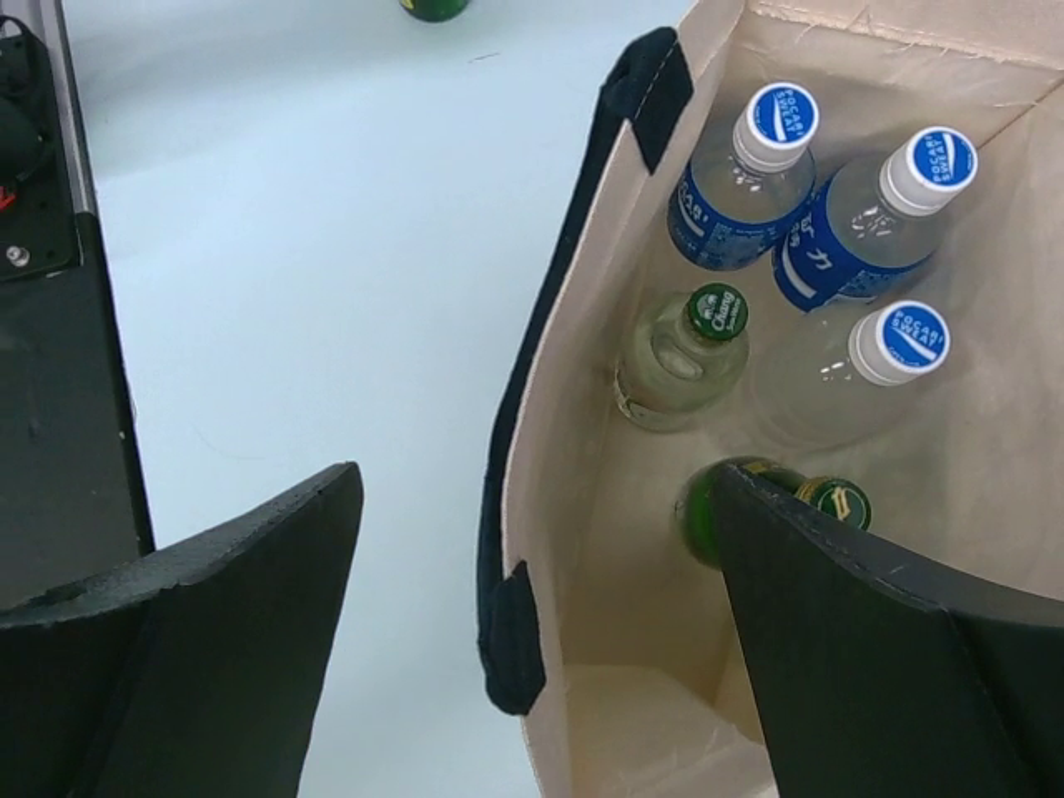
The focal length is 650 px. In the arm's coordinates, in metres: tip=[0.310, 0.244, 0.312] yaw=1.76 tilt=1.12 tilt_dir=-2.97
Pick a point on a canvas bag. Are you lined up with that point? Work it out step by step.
Canvas bag: pixel (592, 607)
Going straight down, the gripper lands at: (531, 496)
Gap right in the picture ≈ 0.042 m
Gap up in the picture ≈ -0.051 m
Picture right, in the arm's axes = (cos(yaw), sin(yaw)) = (cos(1.76), sin(1.76)) = (-0.188, 0.982)
Picture up, in the arm's axes = (-sin(yaw), cos(yaw)) = (-0.982, -0.188)
Move = gap right × picture right + gap up × picture up = 0.042 × (-0.188, 0.982) + (-0.051) × (-0.982, -0.188) = (0.042, 0.051) m
New position = tip + move = (0.310, 0.244) + (0.042, 0.051) = (0.352, 0.295) m
Distance to move = √(0.042² + 0.051²) = 0.066 m
Lined up (within 0.02 m)? 0.066 ≥ 0.02, so no
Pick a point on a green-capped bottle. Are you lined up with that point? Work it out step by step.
Green-capped bottle: pixel (837, 497)
Going straight down, the gripper lands at: (531, 496)
Gap right in the picture ≈ 0.121 m
Gap up in the picture ≈ 0.003 m
Picture right, in the arm's axes = (cos(yaw), sin(yaw)) = (cos(1.76), sin(1.76)) = (-0.188, 0.982)
Picture up, in the arm's axes = (-sin(yaw), cos(yaw)) = (-0.982, -0.188)
Move = gap right × picture right + gap up × picture up = 0.121 × (-0.188, 0.982) + 0.003 × (-0.982, -0.188) = (-0.026, 0.118) m
New position = tip + move = (0.310, 0.244) + (-0.026, 0.118) = (0.284, 0.362) m
Distance to move = √((-0.026)² + 0.118²) = 0.121 m
Lined up (within 0.02 m)? 0.121 ≥ 0.02, so no
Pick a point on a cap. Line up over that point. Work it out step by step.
Cap: pixel (936, 165)
Going straight down, the gripper lands at: (531, 496)
Gap right in the picture ≈ 0.166 m
Gap up in the picture ≈ 0.136 m
Picture right, in the arm's axes = (cos(yaw), sin(yaw)) = (cos(1.76), sin(1.76)) = (-0.188, 0.982)
Picture up, in the arm's axes = (-sin(yaw), cos(yaw)) = (-0.982, -0.188)
Move = gap right × picture right + gap up × picture up = 0.166 × (-0.188, 0.982) + 0.136 × (-0.982, -0.188) = (-0.165, 0.137) m
New position = tip + move = (0.310, 0.244) + (-0.165, 0.137) = (0.145, 0.381) m
Distance to move = √((-0.165)² + 0.137²) = 0.214 m
Lined up before the move (within 0.02 m)? 0.214 ≥ 0.02, so no
